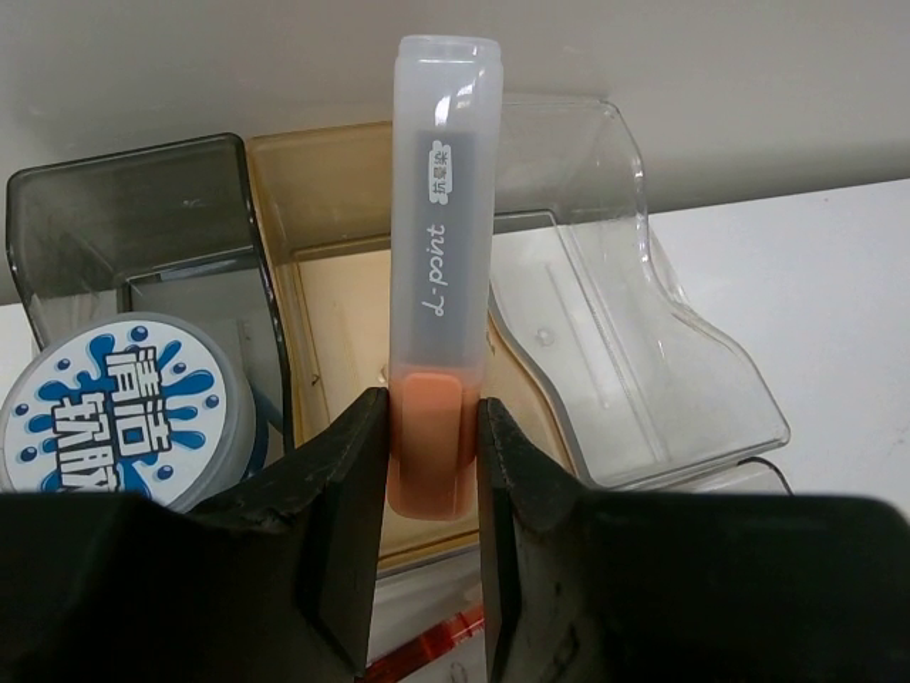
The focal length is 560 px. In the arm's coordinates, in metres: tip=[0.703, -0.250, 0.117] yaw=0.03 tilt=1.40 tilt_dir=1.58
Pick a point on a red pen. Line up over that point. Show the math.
Red pen: at (437, 641)
Going straight down, the gripper lands at: (432, 409)
Gap right in the image ≈ 0.011 m
Gap up in the image ≈ -0.053 m
Image right, in the arm's axes = (cos(yaw), sin(yaw)) = (cos(0.03), sin(0.03)) = (1.000, 0.030)
Image up, in the arm's axes = (-sin(yaw), cos(yaw)) = (-0.030, 1.000)
Move = gap right × image right + gap up × image up = 0.011 × (1.000, 0.030) + (-0.053) × (-0.030, 1.000) = (0.013, -0.053) m
Target = tip + move = (0.703, -0.250) + (0.013, -0.053) = (0.716, -0.303) m
Distance to move = √(0.013² + (-0.053)²) = 0.055 m
Already lined up (within 0.02 m)? 0.055 ≥ 0.02, so no
